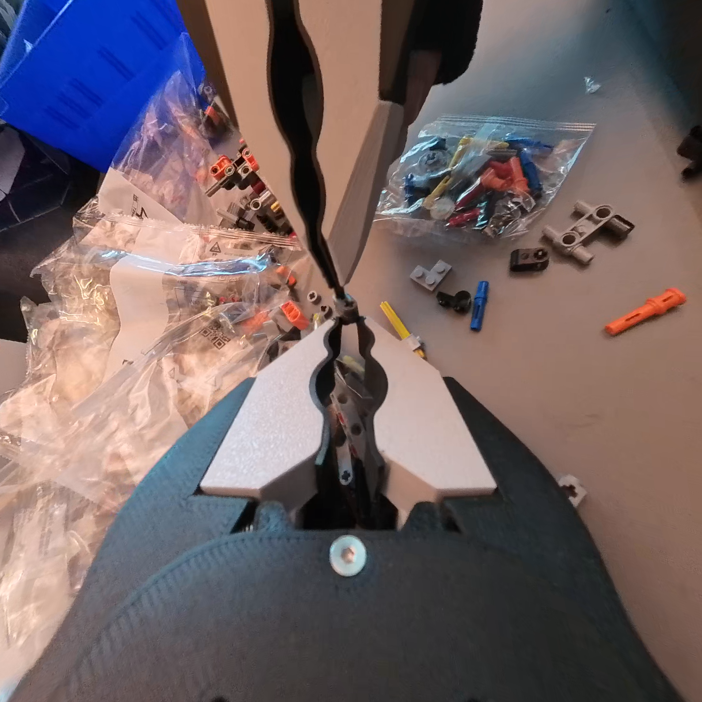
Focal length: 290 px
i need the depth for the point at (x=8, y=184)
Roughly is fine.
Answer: 31 cm
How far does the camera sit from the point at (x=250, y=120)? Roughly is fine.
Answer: 10 cm
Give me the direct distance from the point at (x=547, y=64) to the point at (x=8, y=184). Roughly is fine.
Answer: 49 cm
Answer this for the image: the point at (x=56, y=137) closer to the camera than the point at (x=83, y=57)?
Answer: no
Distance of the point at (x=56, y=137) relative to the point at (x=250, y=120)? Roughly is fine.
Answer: 37 cm
